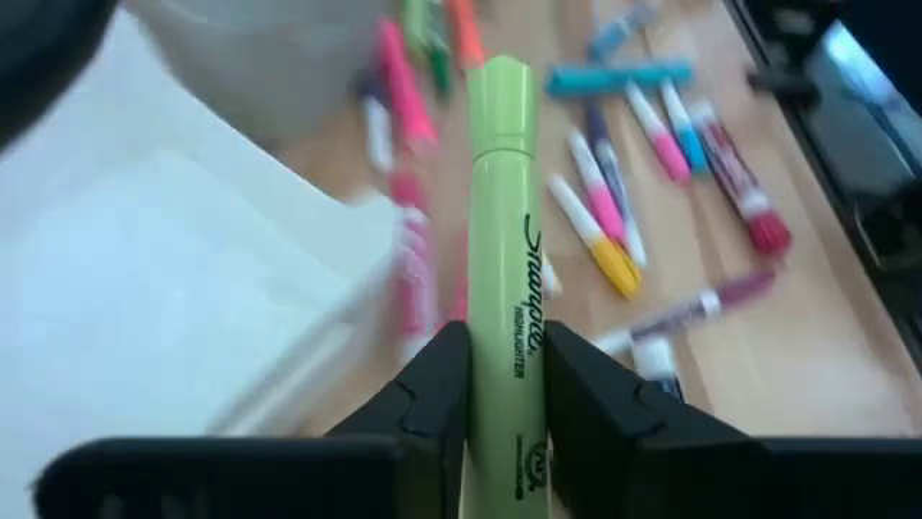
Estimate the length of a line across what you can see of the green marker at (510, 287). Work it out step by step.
Actual span ≈ 1.5 cm
Edge pixels: (468, 287), (540, 287)
Apparent span = 540 - 468 = 72 px
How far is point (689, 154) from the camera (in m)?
0.309
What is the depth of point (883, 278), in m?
0.278
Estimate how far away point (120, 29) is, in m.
0.217
